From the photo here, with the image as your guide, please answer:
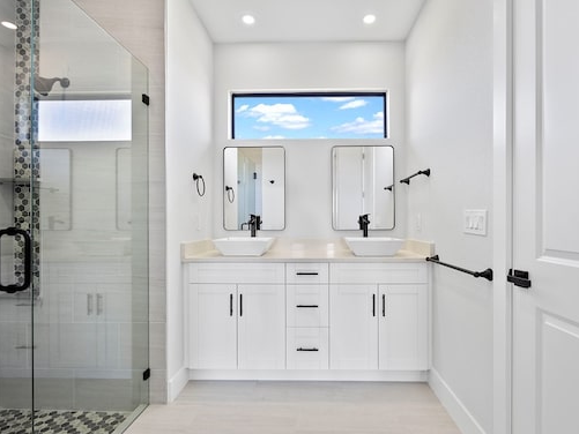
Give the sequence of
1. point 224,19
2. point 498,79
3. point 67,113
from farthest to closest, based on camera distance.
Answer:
point 224,19 > point 67,113 > point 498,79

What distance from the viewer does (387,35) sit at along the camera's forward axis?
282 cm

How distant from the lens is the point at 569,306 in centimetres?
97

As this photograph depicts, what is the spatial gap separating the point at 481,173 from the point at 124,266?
2.06 meters

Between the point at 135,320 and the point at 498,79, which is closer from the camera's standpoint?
the point at 498,79

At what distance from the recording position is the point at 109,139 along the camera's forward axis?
1985mm

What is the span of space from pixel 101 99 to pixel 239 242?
122cm

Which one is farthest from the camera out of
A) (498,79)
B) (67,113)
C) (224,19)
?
(224,19)

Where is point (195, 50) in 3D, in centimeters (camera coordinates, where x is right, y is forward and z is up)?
(-72, 265, 130)

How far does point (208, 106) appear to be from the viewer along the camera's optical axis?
9.62ft

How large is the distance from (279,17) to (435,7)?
1158mm

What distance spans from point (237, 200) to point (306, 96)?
3.82 ft

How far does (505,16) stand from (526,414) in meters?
1.53

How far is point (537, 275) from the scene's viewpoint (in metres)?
1.11

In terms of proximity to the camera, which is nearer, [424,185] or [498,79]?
[498,79]

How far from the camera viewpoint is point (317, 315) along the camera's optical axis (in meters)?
2.38

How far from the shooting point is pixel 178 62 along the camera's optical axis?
7.73 ft

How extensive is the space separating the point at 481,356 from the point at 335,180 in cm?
182

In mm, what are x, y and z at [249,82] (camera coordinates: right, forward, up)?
(-356, 3022, 1214)

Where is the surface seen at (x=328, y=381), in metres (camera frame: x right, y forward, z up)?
(0.29, 2.39, -1.20)

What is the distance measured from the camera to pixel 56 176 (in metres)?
1.78

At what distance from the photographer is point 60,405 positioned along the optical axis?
180 cm

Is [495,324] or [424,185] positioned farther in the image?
[424,185]
